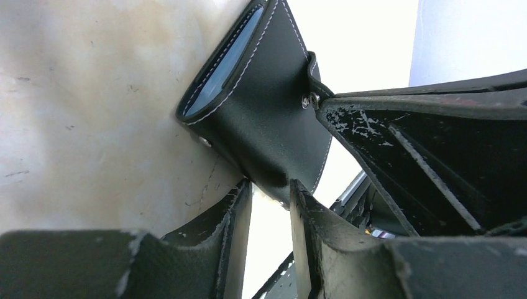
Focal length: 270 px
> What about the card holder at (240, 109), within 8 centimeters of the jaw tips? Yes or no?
yes
